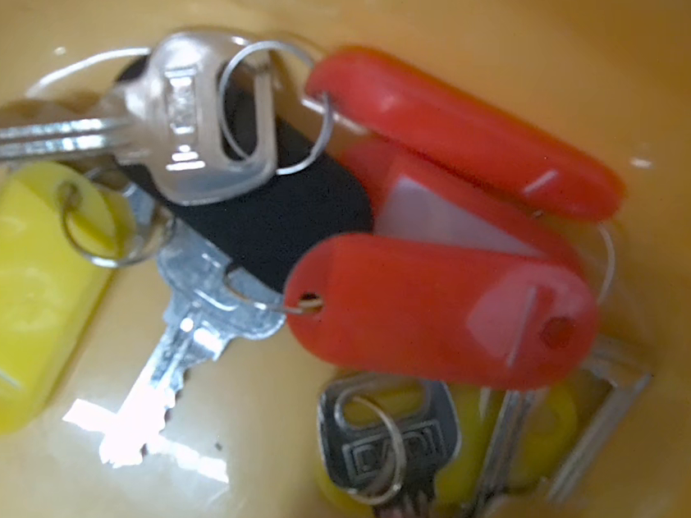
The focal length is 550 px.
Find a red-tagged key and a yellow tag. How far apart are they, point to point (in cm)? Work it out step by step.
Red-tagged key: at (381, 92), depth ≈ 8.3 cm
Yellow tag: at (25, 297), depth ≈ 9.2 cm
Gap across the image ≈ 6.6 cm
Depth gap = 9.2 − 8.3 = 0.9 cm
Total distance = √(gap across the image² + depth gap²) = √(6.6² + 0.9²) = 6.7 cm
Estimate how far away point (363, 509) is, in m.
0.100
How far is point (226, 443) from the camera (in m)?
0.102
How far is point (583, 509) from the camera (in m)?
0.104
